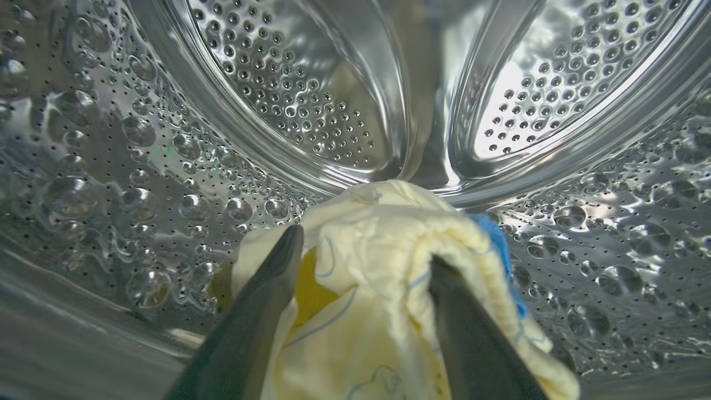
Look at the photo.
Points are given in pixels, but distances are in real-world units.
The distance separating the point at (476, 202) and the point at (475, 201) is roughly 2mm.
Looking through the camera, the point at (476, 202) is about 305mm away.
In this image, the depth of the point at (475, 201) is roughly 306mm.
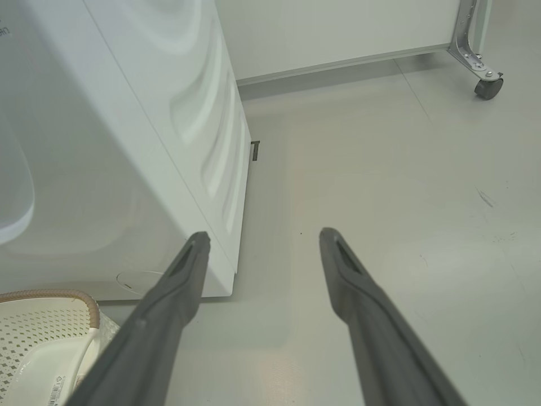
The distance separating the point at (132, 34) and the white washing machine @ (131, 141) is roughly 96mm.
Looking through the camera, the white washing machine @ (131, 141) is about 228mm away.
In this image, the depth of the point at (220, 125) is roughly 468mm.
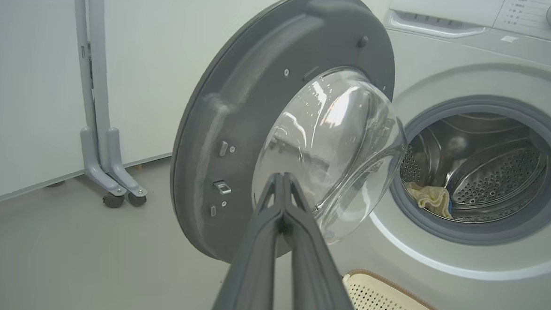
The distance separating the point at (196, 292) and the grey wheeled stand @ (101, 124) is roughly 655mm.
Looking through the camera, the grey wheeled stand @ (101, 124) is about 808mm away.
In this image, the depth of the point at (338, 13) is roughly 261mm.
